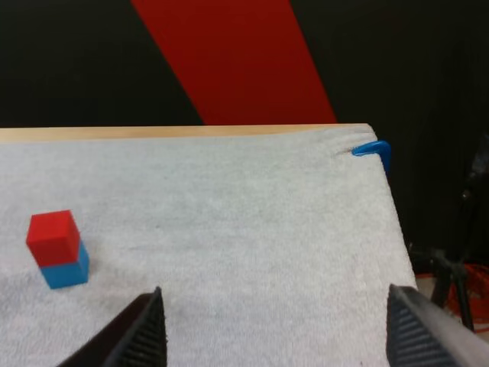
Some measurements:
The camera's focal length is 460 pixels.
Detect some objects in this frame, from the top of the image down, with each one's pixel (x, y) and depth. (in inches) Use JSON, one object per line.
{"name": "blue clamp", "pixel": [383, 148], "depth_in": 26.2}
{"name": "red cube", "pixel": [53, 238], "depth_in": 18.1}
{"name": "white cloth", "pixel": [287, 249], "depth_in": 21.2}
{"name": "blue cube", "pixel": [56, 277], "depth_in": 19.5}

